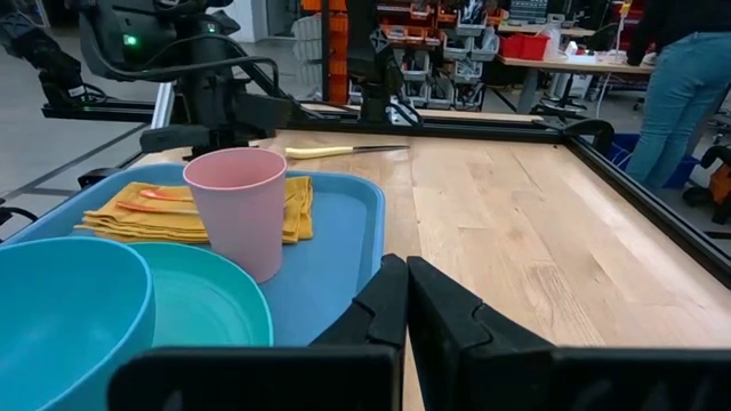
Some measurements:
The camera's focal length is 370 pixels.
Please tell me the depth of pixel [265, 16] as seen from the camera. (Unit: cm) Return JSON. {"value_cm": 473.7}
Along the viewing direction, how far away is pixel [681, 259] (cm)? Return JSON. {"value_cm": 40.7}
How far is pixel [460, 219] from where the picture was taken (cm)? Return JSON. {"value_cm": 46.7}
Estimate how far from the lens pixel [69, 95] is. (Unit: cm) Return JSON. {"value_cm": 70.3}
